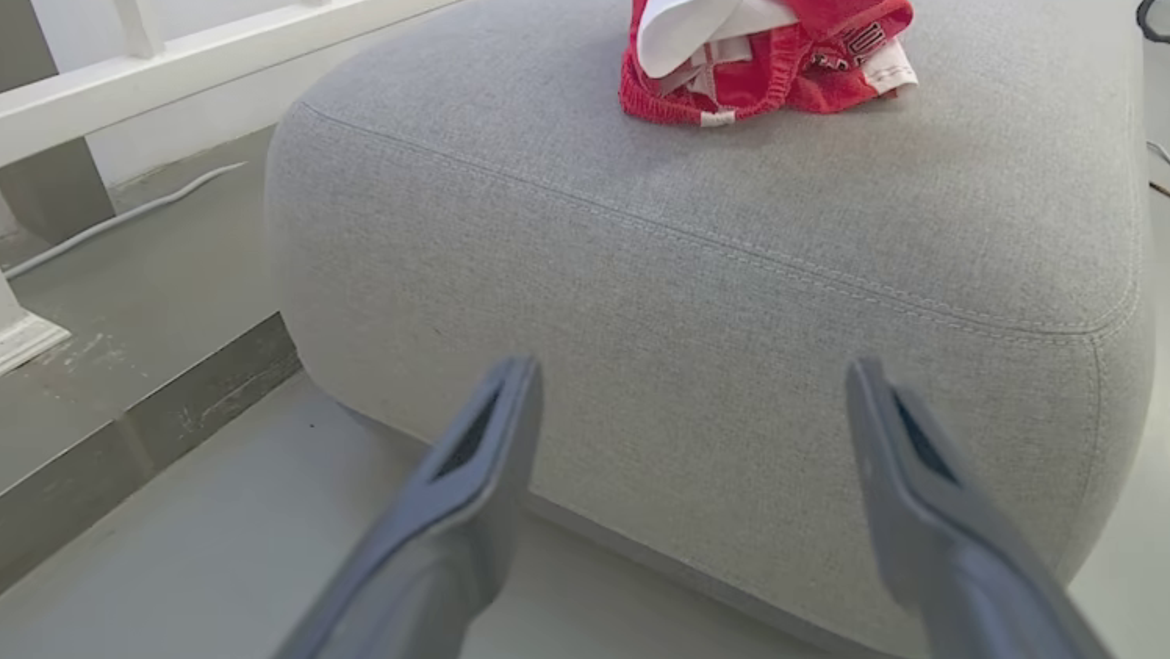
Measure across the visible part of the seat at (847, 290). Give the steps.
Actual span ≈ 52.4 cm
Edge pixels: (327, 392), (1153, 231)
Span in pixels = √((1153 − 327)² + (392 − 231)²) = 842 px
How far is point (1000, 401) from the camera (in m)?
0.342
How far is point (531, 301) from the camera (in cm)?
40.5
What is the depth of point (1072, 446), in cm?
35.0
